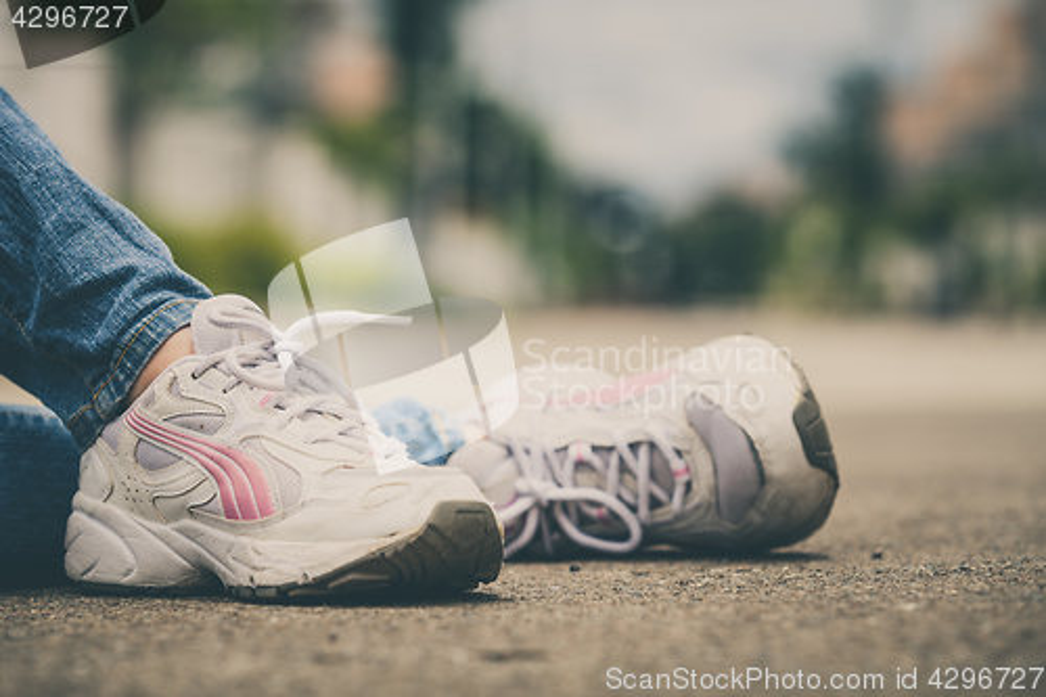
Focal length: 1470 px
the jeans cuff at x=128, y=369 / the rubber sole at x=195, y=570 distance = 0.130 m
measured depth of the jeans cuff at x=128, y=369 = 0.903 m
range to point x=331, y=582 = 0.831 m
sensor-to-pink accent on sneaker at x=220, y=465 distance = 0.872 m
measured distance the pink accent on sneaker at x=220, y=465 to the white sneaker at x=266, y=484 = 0.033 m
